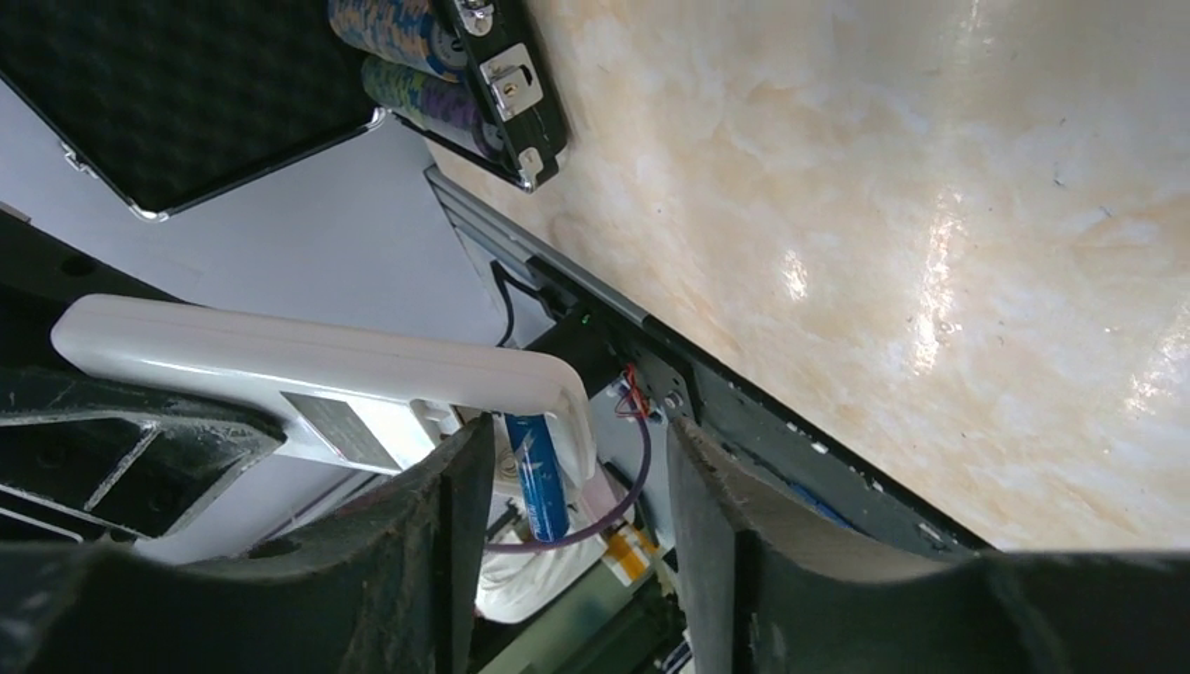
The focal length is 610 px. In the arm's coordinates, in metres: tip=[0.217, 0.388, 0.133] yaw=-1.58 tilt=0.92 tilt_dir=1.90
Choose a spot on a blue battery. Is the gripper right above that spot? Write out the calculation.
Blue battery: pixel (543, 487)
Where the gripper would land: (579, 424)
Error right in the image ≈ 0.006 m, ignoring height (the point only appears left of the landing spot because of the viewpoint)
Error up in the image ≈ -0.002 m
Image right, in the arm's axes = (cos(yaw), sin(yaw)) = (cos(-1.58), sin(-1.58)) = (-0.009, -1.000)
Image up, in the arm's axes = (-sin(yaw), cos(yaw)) = (1.000, -0.009)
Move = error right × image right + error up × image up = 0.006 × (-0.009, -1.000) + (-0.002) × (1.000, -0.009) = (-0.002, -0.006) m
Goal = tip + move = (0.217, 0.388) + (-0.002, -0.006) = (0.215, 0.382) m
Distance to move = √((-0.002)² + (-0.006)²) = 0.006 m
Lined up (within 0.02 m)? 0.006 < 0.02, so yes
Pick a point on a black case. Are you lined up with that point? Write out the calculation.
Black case: pixel (191, 91)
Where the gripper would land: (579, 424)
Error right in the image ≈ -0.408 m
Error up in the image ≈ -0.173 m, ignoring height (the point only appears above the landing spot because of the viewpoint)
Image right, in the arm's axes = (cos(yaw), sin(yaw)) = (cos(-1.58), sin(-1.58)) = (-0.009, -1.000)
Image up, in the arm's axes = (-sin(yaw), cos(yaw)) = (1.000, -0.009)
Move = error right × image right + error up × image up = -0.408 × (-0.009, -1.000) + (-0.173) × (1.000, -0.009) = (-0.169, 0.410) m
Goal = tip + move = (0.217, 0.388) + (-0.169, 0.410) = (0.048, 0.798) m
Distance to move = √((-0.169)² + 0.410²) = 0.443 m
Lined up (within 0.02 m)? 0.443 ≥ 0.02, so no
